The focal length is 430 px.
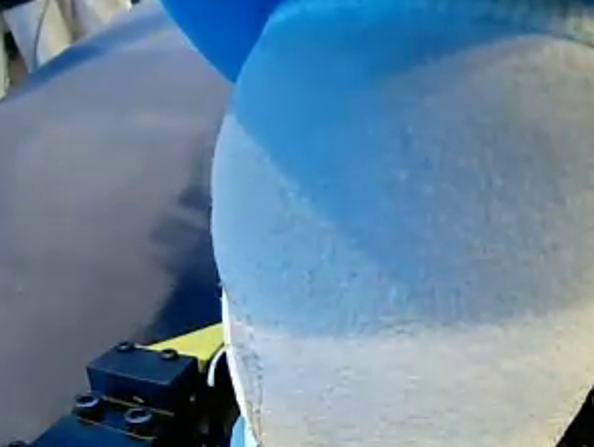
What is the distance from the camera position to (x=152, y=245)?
18.8cm

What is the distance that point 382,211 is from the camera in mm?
52

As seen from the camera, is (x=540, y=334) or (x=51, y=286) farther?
(x=51, y=286)

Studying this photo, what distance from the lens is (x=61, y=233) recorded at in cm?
20.2

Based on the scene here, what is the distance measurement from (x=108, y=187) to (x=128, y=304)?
0.089 metres

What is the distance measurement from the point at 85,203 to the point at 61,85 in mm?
219

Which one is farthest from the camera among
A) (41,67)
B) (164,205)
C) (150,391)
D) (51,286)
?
(41,67)

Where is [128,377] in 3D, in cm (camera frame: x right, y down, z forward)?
(-3.4, 3.0, 7.5)

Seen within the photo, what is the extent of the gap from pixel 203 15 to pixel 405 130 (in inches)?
1.54

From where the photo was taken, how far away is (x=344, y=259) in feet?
0.182

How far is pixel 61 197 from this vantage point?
0.741 ft

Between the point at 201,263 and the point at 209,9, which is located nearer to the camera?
the point at 209,9

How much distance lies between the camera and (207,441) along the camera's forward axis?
0.276ft

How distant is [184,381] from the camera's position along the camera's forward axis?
3.10 inches

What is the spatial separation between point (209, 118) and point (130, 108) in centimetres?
7.7

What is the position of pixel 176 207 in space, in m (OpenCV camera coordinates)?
(-0.060, -0.007, 0.207)

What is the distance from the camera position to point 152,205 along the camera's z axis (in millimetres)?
210

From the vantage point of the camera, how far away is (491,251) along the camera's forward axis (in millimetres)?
49

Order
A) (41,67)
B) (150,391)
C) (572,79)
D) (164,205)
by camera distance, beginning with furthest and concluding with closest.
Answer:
(41,67) → (164,205) → (150,391) → (572,79)

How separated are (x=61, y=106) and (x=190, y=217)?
0.728 ft

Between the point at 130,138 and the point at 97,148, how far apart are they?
24 mm

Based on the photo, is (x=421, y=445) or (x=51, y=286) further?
(x=51, y=286)

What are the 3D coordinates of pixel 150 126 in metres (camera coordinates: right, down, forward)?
(-0.102, -0.062, 0.273)
